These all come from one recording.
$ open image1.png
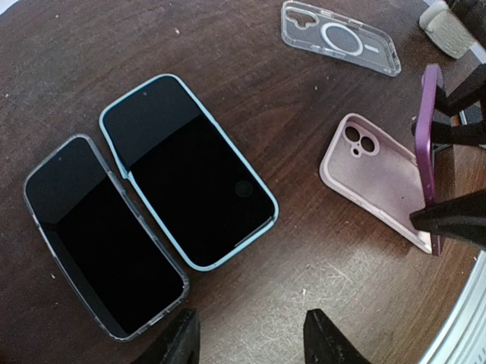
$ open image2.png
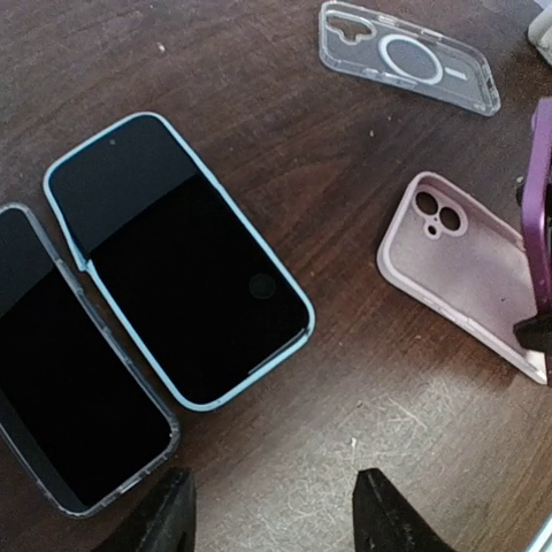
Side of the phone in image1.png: right.
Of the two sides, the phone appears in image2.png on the right.
